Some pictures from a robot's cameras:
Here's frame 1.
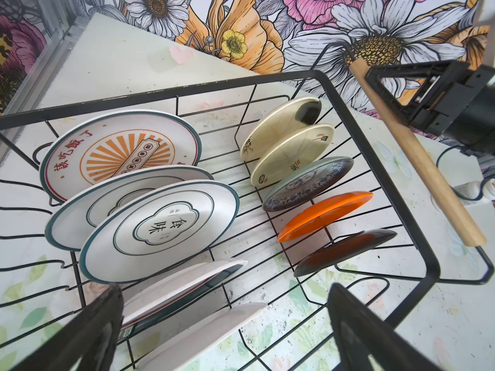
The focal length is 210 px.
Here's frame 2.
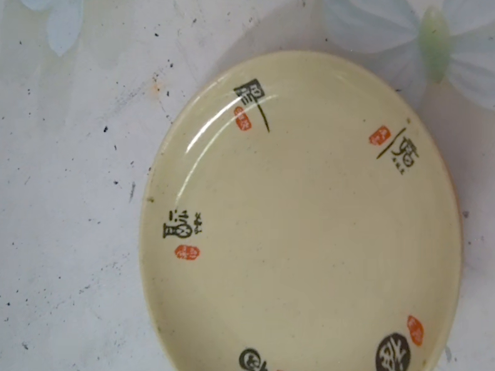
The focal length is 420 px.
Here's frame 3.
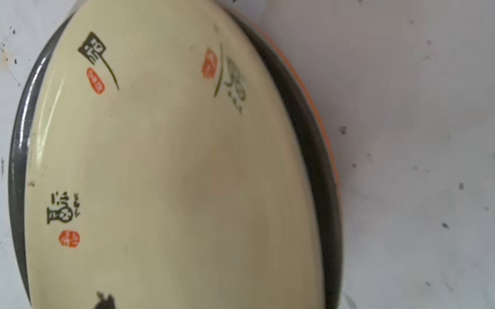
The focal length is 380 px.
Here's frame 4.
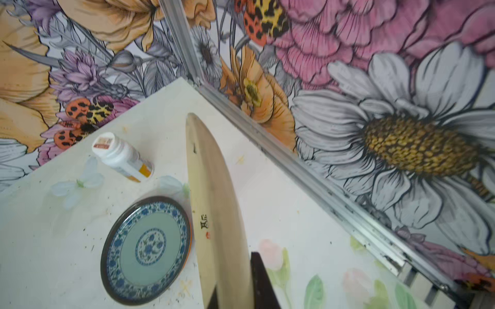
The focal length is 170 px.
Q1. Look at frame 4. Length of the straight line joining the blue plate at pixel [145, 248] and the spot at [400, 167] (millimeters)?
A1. 403 millimetres

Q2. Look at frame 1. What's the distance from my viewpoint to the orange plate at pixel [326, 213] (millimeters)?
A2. 293 millimetres

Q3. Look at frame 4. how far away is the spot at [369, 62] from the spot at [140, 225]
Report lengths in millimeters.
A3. 401 millimetres

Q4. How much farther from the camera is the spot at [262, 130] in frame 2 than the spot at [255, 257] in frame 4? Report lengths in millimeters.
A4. 118 millimetres

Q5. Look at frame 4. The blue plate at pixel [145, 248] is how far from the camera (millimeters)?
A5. 291 millimetres

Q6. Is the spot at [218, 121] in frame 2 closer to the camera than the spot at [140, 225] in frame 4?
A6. yes

